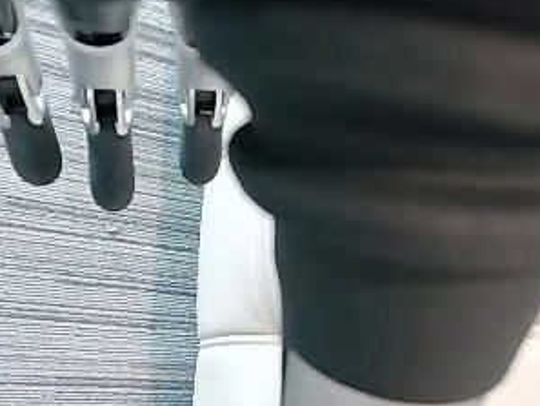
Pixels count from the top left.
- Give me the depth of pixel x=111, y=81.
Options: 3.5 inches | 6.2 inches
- 6.2 inches
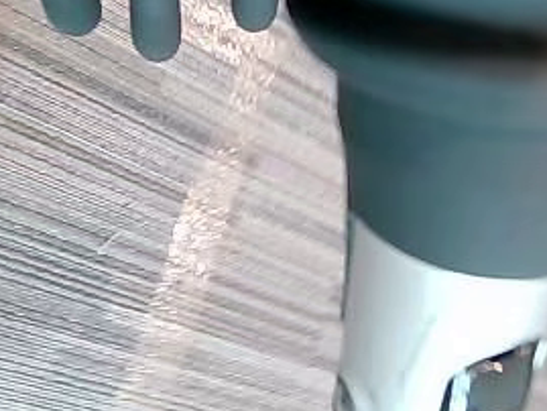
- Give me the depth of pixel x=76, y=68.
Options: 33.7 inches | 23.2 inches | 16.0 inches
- 23.2 inches
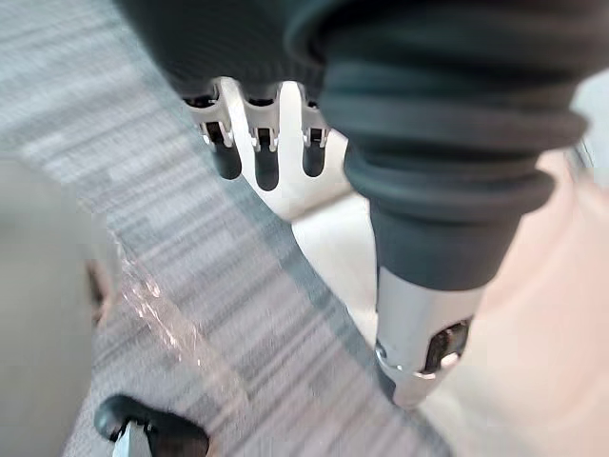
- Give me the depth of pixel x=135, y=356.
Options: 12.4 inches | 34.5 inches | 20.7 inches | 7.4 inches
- 20.7 inches
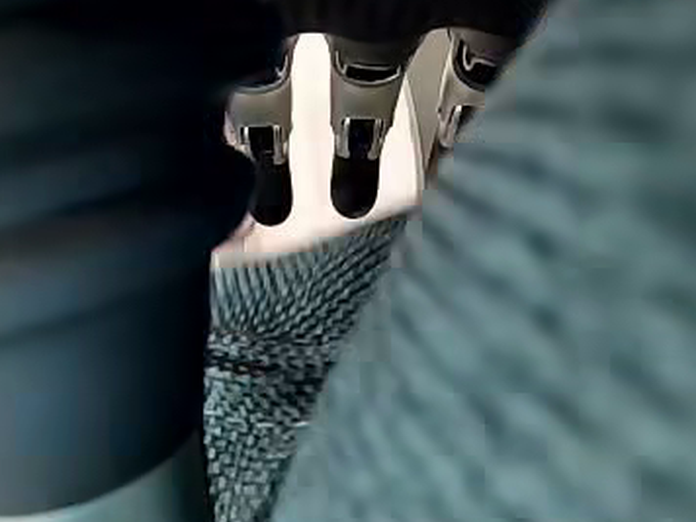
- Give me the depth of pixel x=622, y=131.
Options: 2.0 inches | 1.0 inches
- 2.0 inches
